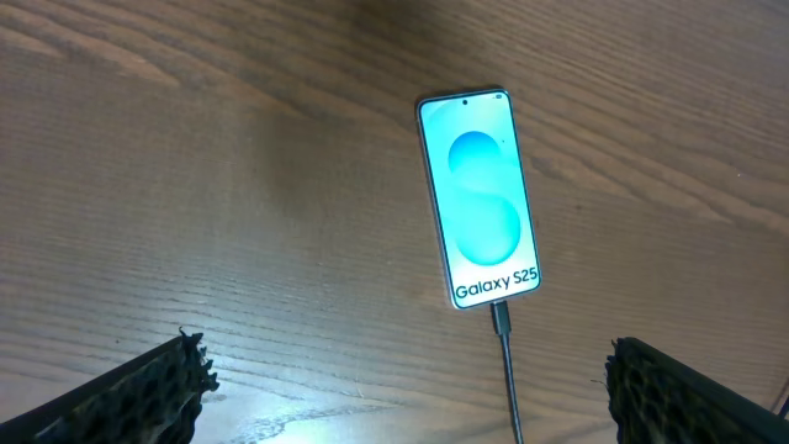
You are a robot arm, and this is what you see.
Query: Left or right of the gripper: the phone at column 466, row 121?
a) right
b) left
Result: a)
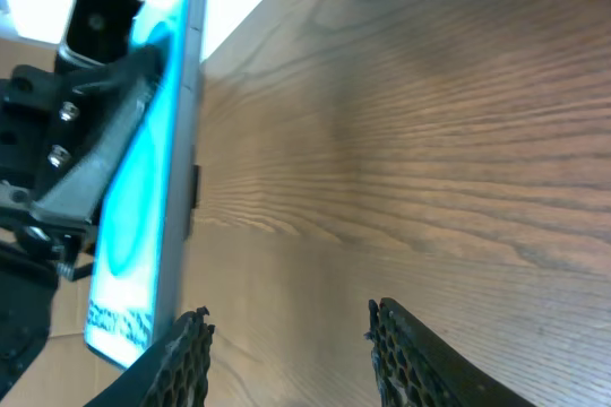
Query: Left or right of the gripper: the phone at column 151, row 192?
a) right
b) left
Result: b)
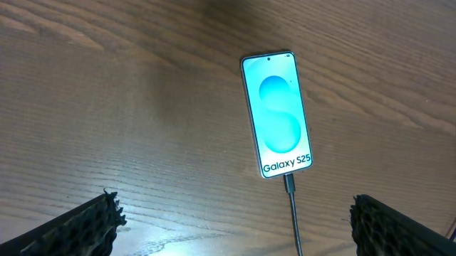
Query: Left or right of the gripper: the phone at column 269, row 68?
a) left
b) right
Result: b)
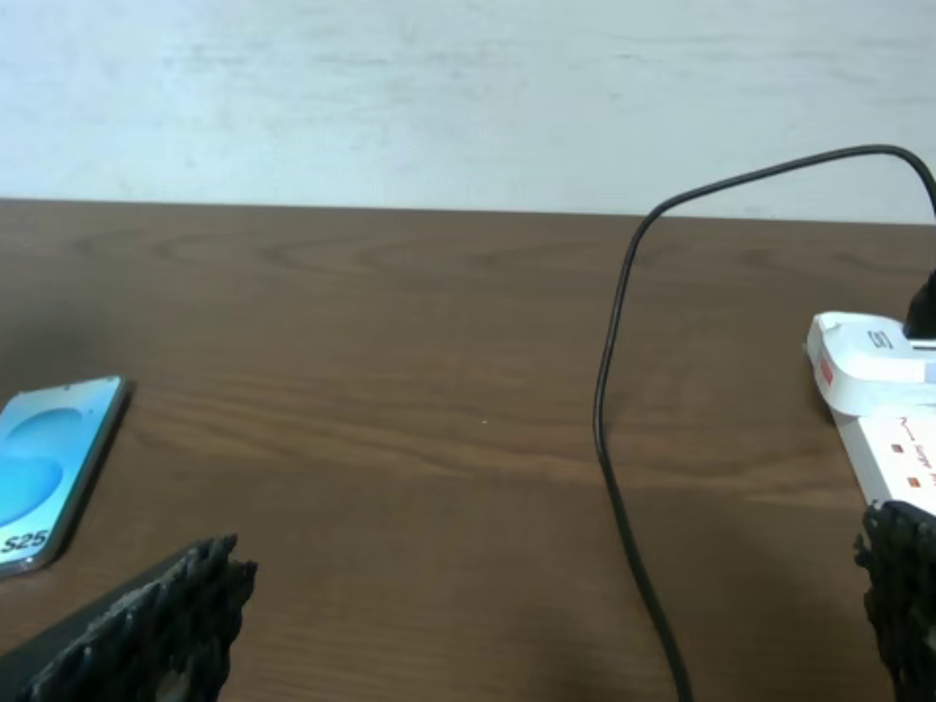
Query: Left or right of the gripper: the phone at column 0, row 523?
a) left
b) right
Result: a)
